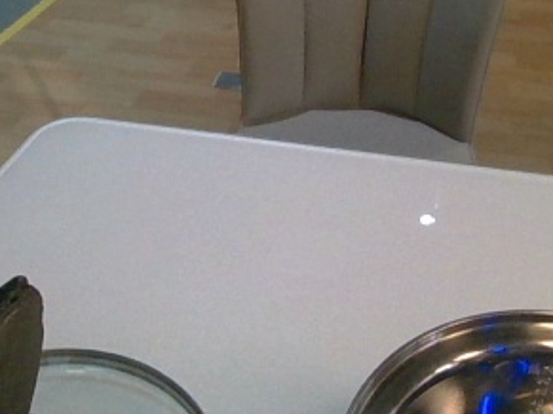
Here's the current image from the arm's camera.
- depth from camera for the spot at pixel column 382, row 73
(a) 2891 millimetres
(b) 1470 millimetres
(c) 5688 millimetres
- b
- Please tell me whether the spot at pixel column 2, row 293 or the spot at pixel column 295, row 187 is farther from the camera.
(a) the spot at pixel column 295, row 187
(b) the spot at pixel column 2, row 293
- a
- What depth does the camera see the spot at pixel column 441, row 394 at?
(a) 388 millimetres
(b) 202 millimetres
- a
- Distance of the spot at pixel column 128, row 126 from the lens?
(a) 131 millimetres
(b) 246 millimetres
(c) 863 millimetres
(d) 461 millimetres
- c
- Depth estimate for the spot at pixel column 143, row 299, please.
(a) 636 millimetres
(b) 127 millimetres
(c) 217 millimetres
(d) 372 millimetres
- a
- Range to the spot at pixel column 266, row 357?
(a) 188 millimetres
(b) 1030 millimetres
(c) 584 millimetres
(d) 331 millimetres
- c
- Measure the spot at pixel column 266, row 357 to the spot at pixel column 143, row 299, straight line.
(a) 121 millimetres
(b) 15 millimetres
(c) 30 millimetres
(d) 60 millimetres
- a
